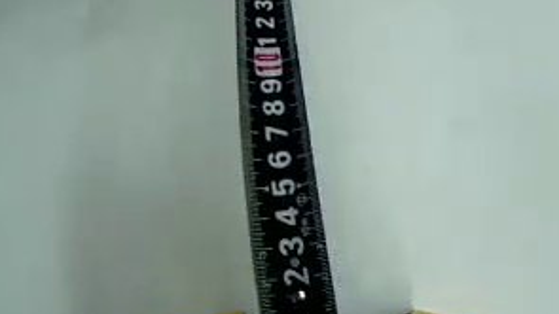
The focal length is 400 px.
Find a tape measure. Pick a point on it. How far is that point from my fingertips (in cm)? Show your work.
Where the fingertips would meet: pixel (346, 311), depth ≈ 12.5 cm
Tape measure: pixel (298, 313), depth ≈ 11.3 cm
Forward = object depth - fingertip depth = 11.3 - 12.5 = -1.2 cm
Right of the fingertips ≈ -1.5 cm
Down from the fingertips ≈ -0.6 cm
Straight-line distance = √(forward² + right² + down²) = √((-1.2)² + (-1.5)² + (-0.6)²) = 2.0 cm
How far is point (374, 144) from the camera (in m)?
0.151
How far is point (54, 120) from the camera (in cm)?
15.6
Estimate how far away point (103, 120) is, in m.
0.155
